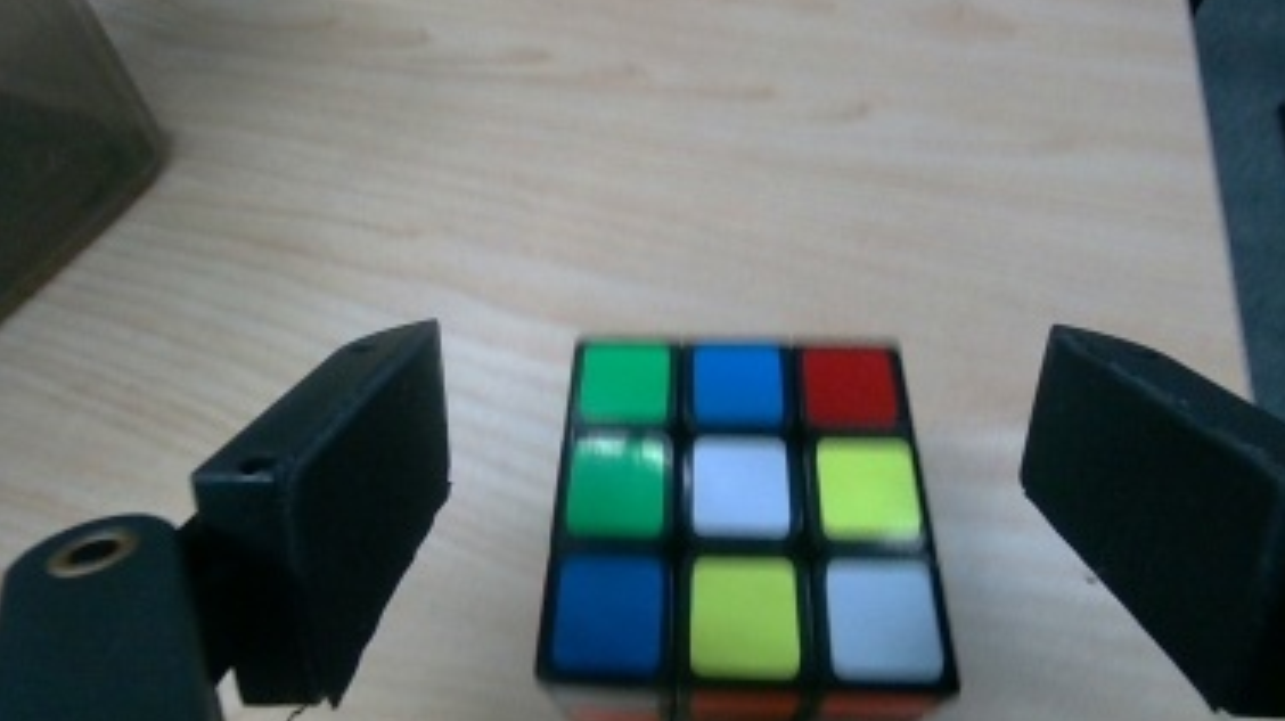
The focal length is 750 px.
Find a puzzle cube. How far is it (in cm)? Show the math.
Pixel: (736, 514)
Opposite edges: (551, 539), (927, 539)
Apparent span = 927 − 551 = 376 px
Actual span ≈ 5.4 cm
Depth = focal length × actual span ÷ apparent span = 750 × 5.4 ÷ 376 = 10.8 cm
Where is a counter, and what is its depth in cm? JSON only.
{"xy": [709, 128], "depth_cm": 24.6}
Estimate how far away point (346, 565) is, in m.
0.07
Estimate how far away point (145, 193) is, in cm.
23.7
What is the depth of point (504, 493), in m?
0.17
